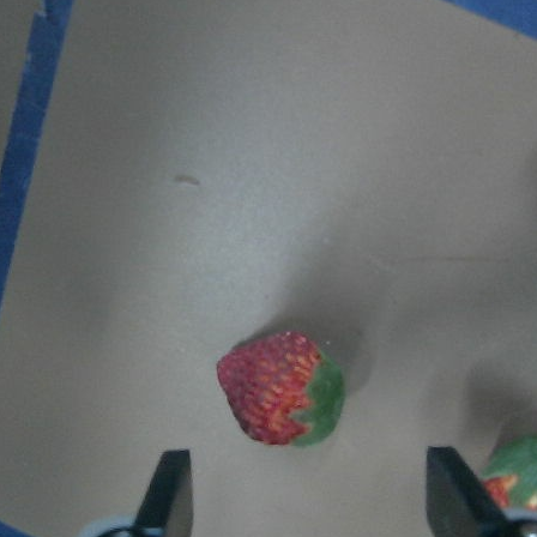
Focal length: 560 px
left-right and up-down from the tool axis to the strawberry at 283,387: 1 centimeter to the left; 3 centimeters up
